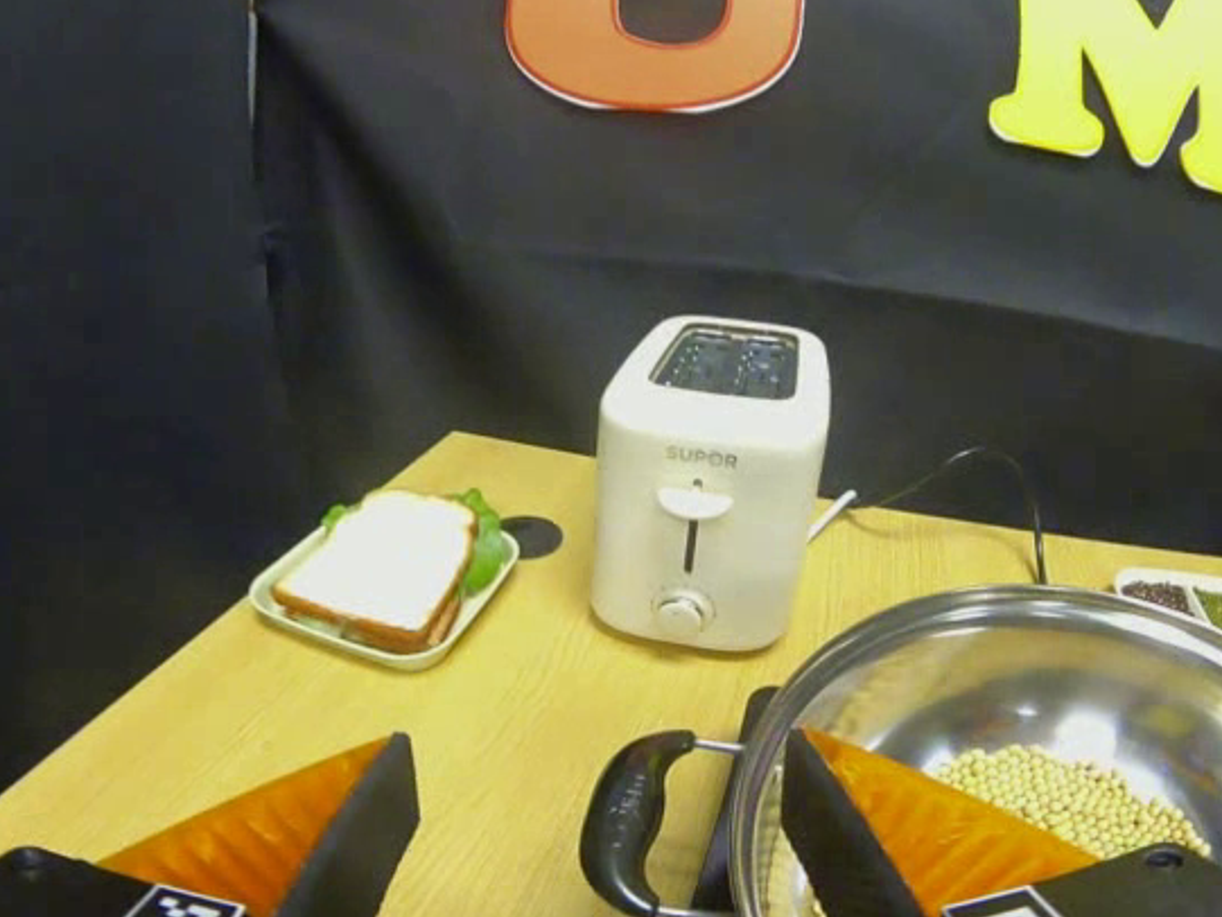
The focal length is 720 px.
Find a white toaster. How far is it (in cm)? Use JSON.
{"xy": [710, 418], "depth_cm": 35.0}
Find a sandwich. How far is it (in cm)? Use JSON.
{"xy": [400, 561], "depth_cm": 42.1}
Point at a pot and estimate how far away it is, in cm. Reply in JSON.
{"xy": [992, 667], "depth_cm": 29.8}
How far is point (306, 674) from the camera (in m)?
0.368
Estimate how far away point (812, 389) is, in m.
0.399
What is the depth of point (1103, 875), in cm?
6.2
